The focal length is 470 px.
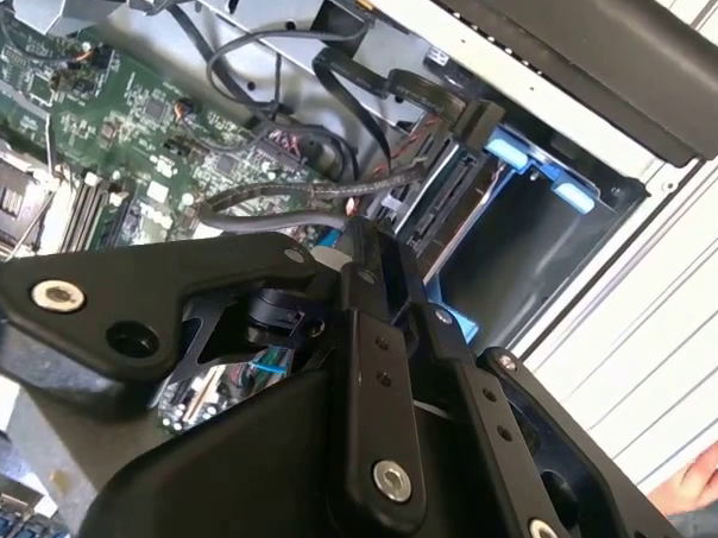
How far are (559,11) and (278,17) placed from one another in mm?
130

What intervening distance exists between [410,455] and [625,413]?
40.4 centimetres

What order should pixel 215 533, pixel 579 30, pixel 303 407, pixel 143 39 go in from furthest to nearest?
1. pixel 143 39
2. pixel 579 30
3. pixel 303 407
4. pixel 215 533

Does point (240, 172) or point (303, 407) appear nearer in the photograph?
point (303, 407)

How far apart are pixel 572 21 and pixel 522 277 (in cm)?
11.7

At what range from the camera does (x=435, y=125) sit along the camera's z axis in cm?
22.0

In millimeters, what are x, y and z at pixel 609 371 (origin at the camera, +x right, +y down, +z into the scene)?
(206, 84, 384)

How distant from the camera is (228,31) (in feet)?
1.004

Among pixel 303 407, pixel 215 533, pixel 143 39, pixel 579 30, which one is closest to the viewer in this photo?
pixel 215 533

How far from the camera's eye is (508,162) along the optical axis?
0.584 ft

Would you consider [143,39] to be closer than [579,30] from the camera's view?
No

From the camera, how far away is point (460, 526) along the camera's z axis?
72mm

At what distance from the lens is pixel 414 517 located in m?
0.062

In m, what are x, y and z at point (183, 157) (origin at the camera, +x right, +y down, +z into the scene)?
(-0.124, -0.079, 0.332)

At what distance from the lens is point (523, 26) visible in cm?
15.0

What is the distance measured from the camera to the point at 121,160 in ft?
1.107

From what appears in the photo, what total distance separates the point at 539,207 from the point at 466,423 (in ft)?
0.653

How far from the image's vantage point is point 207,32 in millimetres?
306

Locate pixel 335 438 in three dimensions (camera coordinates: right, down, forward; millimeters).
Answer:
(-4, 26, 73)

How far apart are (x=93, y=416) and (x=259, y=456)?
24 mm

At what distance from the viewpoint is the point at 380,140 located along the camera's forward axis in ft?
0.777

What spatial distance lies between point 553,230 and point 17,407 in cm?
22.0

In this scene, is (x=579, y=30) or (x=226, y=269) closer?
(x=226, y=269)
